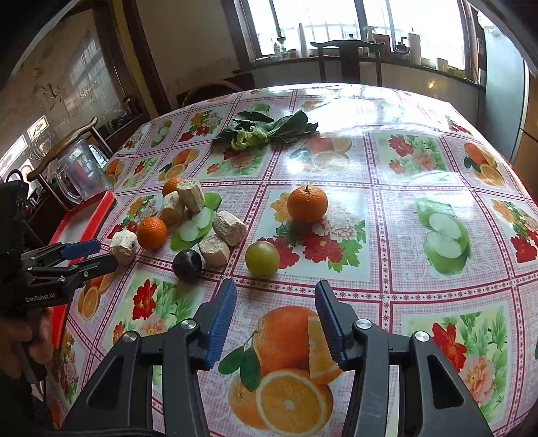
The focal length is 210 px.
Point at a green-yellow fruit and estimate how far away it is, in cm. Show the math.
Position in the image: (261, 259)
Edge pixels: (259, 278), (265, 241)
Size in pixels = sqrt((265 - 259)^2 + (278 - 241)^2) = 37 px
True size: about 2.8 cm
Distance from the camera = focal length * true size / size in pixels = 210 * 2.8 / 37 = 15.9 cm
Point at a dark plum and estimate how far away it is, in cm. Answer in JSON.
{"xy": [187, 264], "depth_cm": 15.6}
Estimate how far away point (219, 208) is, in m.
0.224
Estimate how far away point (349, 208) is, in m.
0.187
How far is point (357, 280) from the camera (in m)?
0.140
